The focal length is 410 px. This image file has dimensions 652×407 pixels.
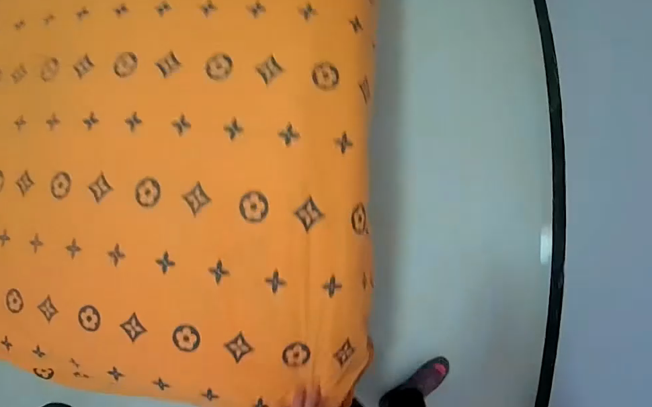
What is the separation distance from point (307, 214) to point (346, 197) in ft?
0.248

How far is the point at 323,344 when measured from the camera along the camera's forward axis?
72.1 centimetres

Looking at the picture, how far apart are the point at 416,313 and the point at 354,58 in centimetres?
84.0

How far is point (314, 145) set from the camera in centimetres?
72.6

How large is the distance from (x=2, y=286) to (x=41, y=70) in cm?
48.5

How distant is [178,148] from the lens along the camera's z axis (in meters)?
0.722

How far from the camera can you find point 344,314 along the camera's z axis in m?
0.732

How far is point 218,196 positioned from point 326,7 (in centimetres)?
42.4

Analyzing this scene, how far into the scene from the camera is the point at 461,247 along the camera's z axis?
4.206ft

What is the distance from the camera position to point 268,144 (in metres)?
0.720

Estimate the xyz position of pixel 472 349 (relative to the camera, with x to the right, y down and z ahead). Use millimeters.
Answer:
(489, 478, 1241)

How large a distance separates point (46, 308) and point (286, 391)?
1.702ft

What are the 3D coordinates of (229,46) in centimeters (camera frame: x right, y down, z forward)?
(-18.5, -30.5, 74.3)

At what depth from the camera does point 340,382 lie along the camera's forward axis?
0.752 m

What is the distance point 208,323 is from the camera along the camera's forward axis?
0.693 m

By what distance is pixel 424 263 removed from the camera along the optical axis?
1.286 meters

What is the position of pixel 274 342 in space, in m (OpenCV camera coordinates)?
(-0.091, 0.249, 0.705)
